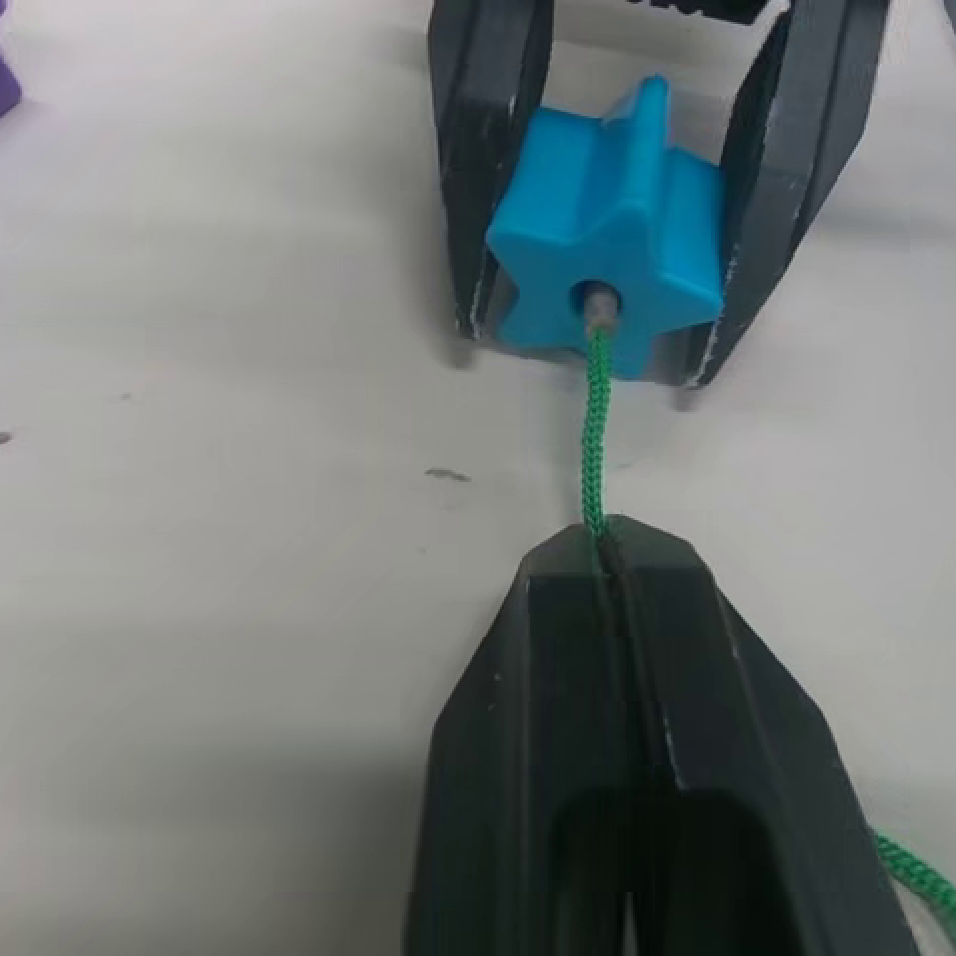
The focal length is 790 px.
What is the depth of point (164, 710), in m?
0.09
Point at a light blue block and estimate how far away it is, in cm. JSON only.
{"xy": [604, 204], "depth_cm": 9.7}
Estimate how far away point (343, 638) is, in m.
0.09
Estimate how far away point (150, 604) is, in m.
0.09
